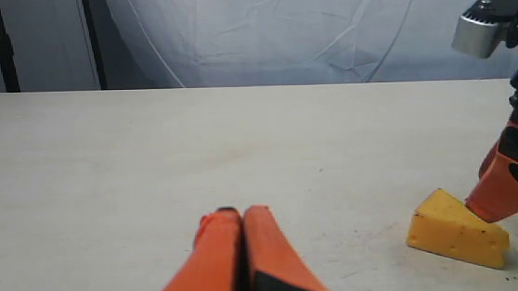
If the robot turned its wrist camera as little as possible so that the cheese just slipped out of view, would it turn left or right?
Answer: left
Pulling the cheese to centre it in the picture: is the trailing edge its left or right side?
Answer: right
